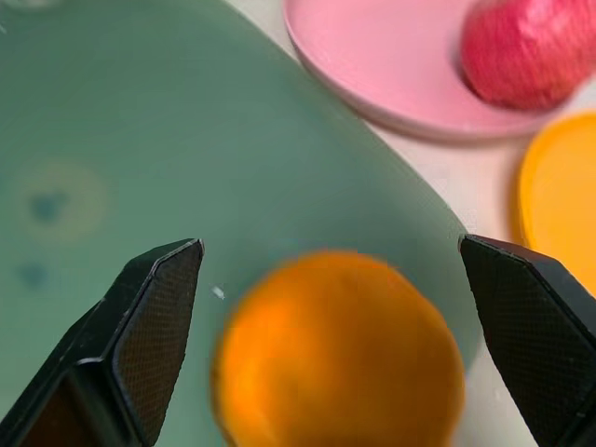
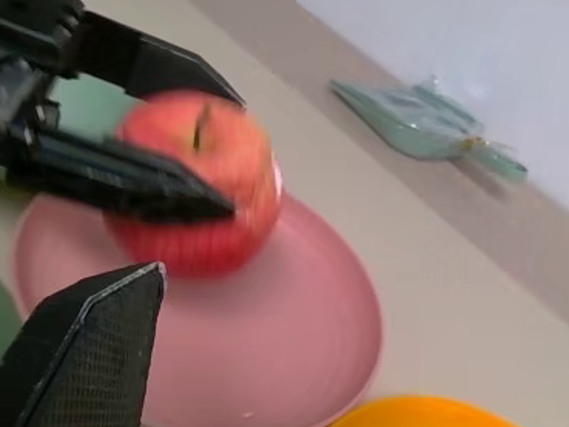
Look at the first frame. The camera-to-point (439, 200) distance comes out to 184 mm.
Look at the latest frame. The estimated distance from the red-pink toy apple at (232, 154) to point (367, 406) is 139 mm.
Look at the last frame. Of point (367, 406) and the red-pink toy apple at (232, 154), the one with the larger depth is point (367, 406).
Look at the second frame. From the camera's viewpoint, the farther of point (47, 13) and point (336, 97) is point (336, 97).
